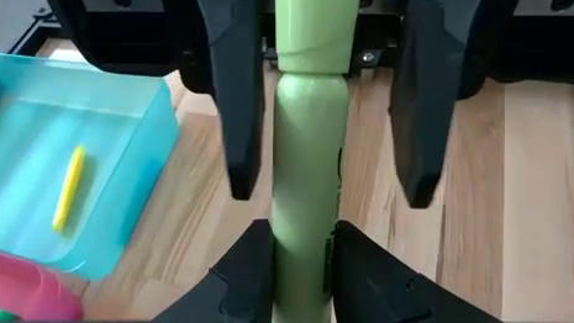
Prompt: In terms of distance to the camera, which is greater: the point at column 470, row 149 or the light green marker located at column 307, row 133?
Response: The point at column 470, row 149.

Prompt: How much more distant than the point at column 319, row 106 is the point at column 168, row 176?
Response: 291 millimeters.

Prompt: Give the 3D distance separating the point at column 253, row 147 and the light green marker located at column 307, row 133.
Response: 11 millimeters.

Prompt: Find the distance between the point at column 380, row 163 and the camera.
Response: 351 millimeters.

Prompt: distance camera the point at column 3, row 261
Response: 292 millimeters.

Prompt: What's the range from the camera to the point at column 253, row 147?
Response: 80 millimeters.

